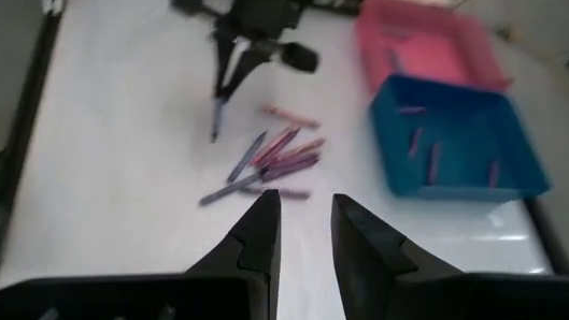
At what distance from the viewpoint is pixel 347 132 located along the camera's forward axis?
0.54 metres

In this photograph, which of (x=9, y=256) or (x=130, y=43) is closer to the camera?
(x=9, y=256)

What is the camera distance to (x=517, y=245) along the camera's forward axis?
1.776ft

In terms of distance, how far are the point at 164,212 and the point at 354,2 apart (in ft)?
1.75

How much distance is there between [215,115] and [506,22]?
3.14 metres

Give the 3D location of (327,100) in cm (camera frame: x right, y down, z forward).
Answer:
(6.7, -9.5, 55.1)

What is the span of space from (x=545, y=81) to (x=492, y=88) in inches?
97.33

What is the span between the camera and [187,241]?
0.37 metres

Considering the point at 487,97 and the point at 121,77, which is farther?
the point at 487,97

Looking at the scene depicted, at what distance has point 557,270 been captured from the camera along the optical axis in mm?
538

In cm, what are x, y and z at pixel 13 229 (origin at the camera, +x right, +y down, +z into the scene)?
(-24.6, 6.3, 30.7)

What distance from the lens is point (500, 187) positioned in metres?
0.58

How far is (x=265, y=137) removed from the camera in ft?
1.59

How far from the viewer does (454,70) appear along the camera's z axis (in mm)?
695

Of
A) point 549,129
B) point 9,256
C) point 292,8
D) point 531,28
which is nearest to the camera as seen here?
point 9,256

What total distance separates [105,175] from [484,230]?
1.735 feet

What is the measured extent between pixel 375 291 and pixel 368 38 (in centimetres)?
59.2

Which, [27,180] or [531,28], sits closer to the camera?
[27,180]

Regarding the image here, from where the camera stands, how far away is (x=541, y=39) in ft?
9.26

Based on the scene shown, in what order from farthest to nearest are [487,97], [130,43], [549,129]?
[549,129], [487,97], [130,43]

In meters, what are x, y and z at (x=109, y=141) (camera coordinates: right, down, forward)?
(-0.203, -0.022, 0.395)

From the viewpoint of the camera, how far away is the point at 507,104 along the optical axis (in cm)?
60.2

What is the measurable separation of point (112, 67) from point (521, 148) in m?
0.63
